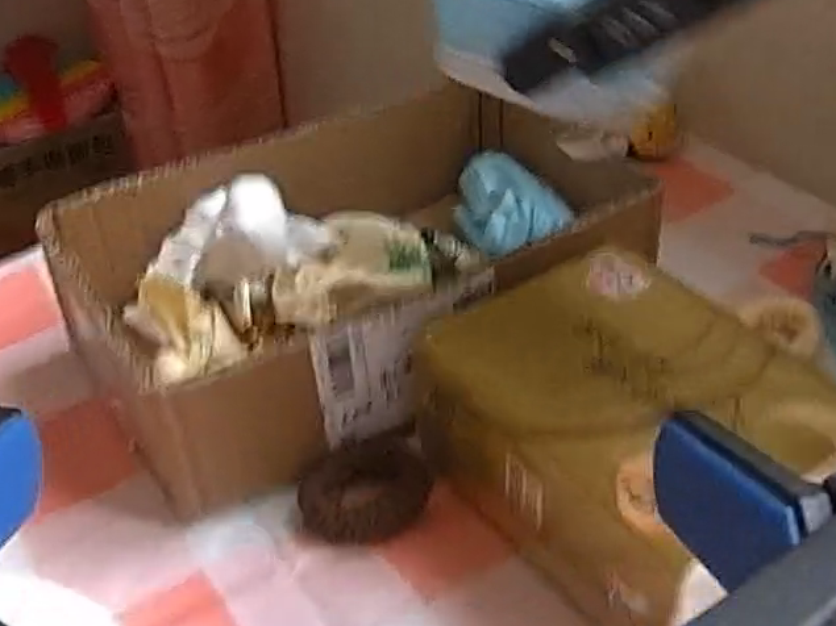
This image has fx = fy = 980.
(1) Planning a pinch grasp on the brown hair scrunchie @ (361, 495): how wide is it? Roughly is fine. Reply in plain English.
Solution: I'd put it at 50 millimeters.
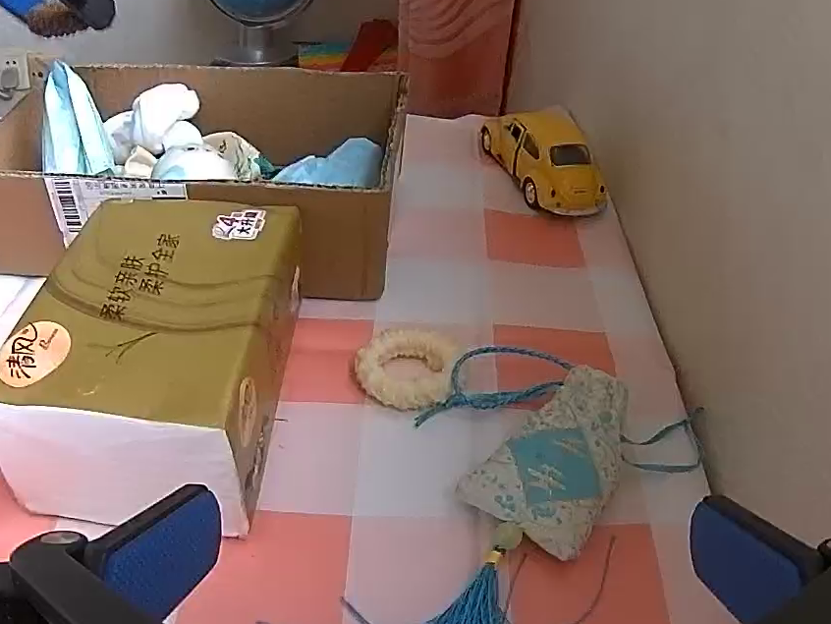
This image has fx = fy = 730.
(2) Planning a pinch grasp on the yellow toy car @ (540, 147): how wide is it? Roughly is fine. Reply in plain English.
Solution: I'd put it at 52 millimeters.
